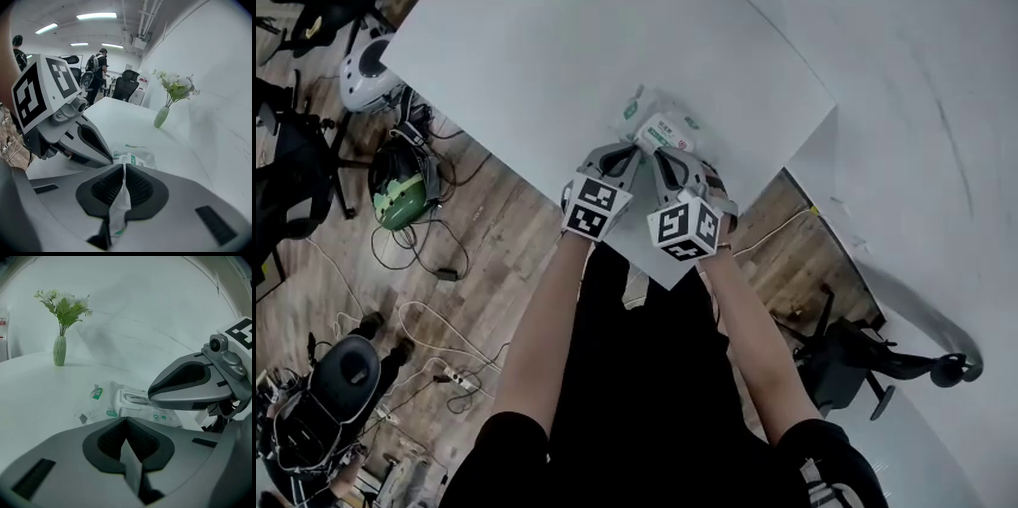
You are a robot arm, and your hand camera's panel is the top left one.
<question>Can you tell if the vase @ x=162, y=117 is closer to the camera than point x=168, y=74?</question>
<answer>no</answer>
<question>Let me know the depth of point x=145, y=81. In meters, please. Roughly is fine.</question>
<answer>1.58 meters</answer>
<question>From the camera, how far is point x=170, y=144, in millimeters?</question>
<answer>327 millimeters</answer>
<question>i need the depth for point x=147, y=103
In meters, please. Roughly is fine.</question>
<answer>1.41 meters</answer>
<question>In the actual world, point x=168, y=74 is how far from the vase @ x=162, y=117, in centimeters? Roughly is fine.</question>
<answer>22 centimeters</answer>
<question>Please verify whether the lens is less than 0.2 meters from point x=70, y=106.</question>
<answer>yes</answer>
